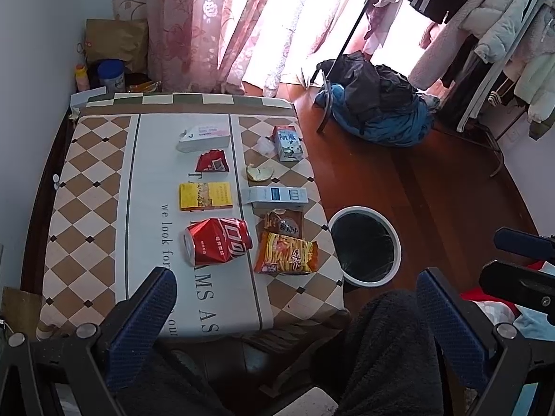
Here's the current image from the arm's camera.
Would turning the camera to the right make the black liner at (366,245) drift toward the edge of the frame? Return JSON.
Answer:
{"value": "no"}
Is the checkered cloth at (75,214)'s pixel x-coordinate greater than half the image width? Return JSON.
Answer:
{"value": "no"}
